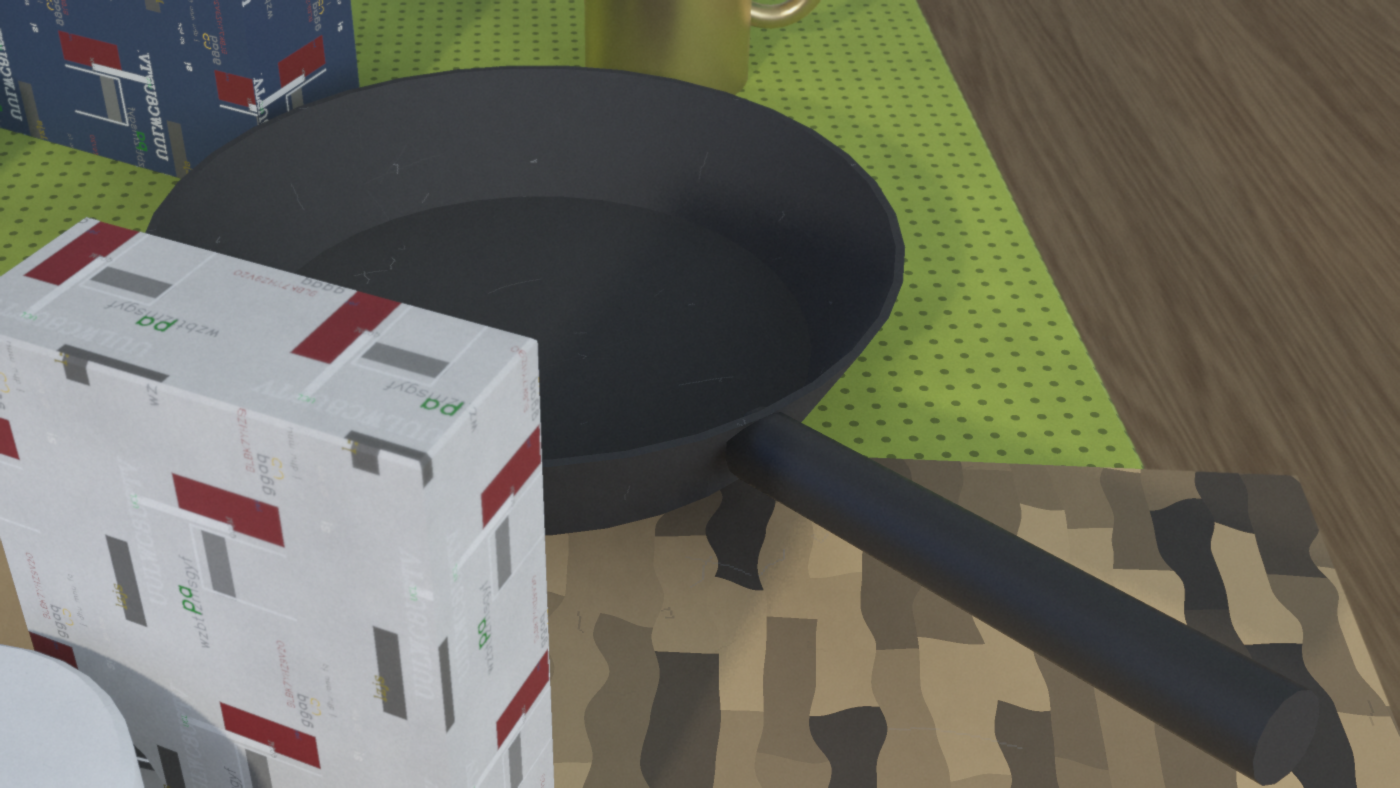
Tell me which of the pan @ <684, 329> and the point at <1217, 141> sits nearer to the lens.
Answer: The pan @ <684, 329>.
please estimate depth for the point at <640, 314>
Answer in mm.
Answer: Approx. 566 mm.
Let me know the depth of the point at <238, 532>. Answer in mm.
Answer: Approx. 269 mm.
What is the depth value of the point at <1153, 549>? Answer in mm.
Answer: Approx. 482 mm.
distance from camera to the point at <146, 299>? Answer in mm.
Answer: Approx. 276 mm.
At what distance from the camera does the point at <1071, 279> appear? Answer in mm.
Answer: Approx. 1892 mm.
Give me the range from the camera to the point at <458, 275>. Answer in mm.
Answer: Approx. 582 mm.
